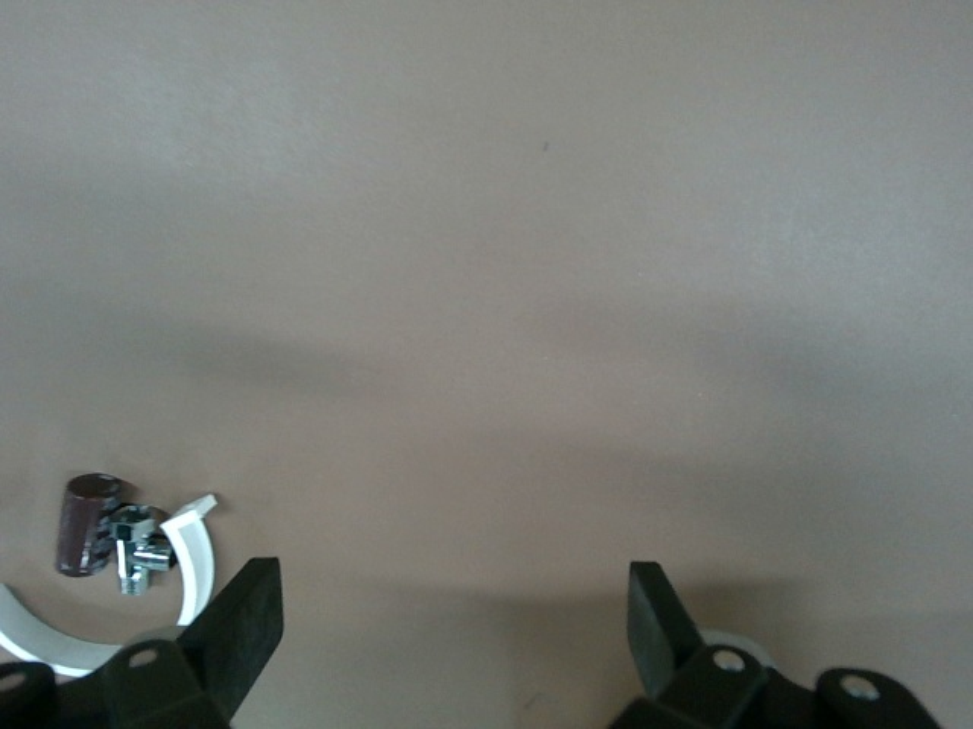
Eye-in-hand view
lateral correction for the small dark cylinder at (88, 524) ... left
remaining fingertip advance to the small dark cylinder at (88, 524) (centimeters) ... 19.9
